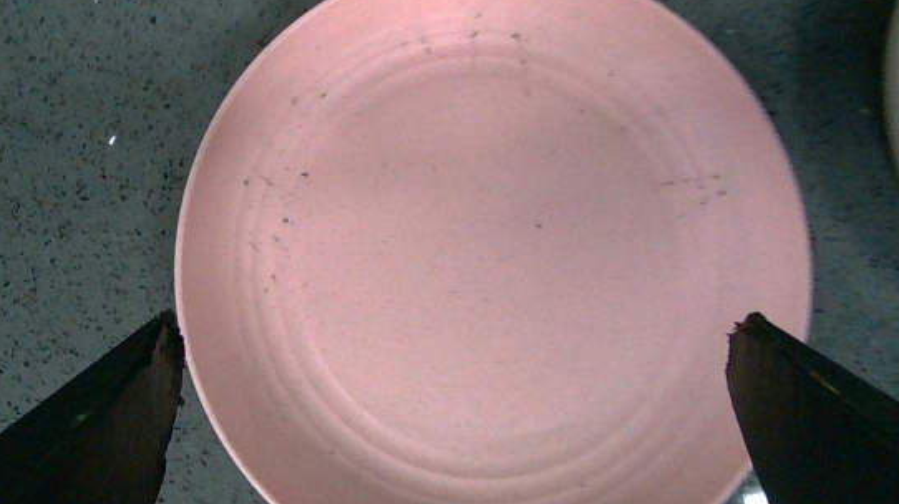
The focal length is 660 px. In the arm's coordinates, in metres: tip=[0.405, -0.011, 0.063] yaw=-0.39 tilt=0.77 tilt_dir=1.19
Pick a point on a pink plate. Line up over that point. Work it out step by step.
Pink plate: at (491, 204)
Spot straight below the gripper: (413, 352)
Gap right in the image ≈ 0.030 m
Gap up in the image ≈ 0.057 m
Image right, in the arm's axes = (cos(yaw), sin(yaw)) = (cos(-0.39), sin(-0.39)) = (0.925, -0.380)
Image up, in the arm's axes = (-sin(yaw), cos(yaw)) = (0.380, 0.925)
Move = gap right · image right + gap up · image up = 0.030 · (0.925, -0.380) + 0.057 · (0.380, 0.925) = (0.049, 0.041) m
New position = tip + move = (0.405, -0.011) + (0.049, 0.041) = (0.454, 0.030) m
Distance to move = √(0.049² + 0.041²) = 0.064 m
Lined up to begin with (within 0.02 m)? 0.064 ≥ 0.02, so no
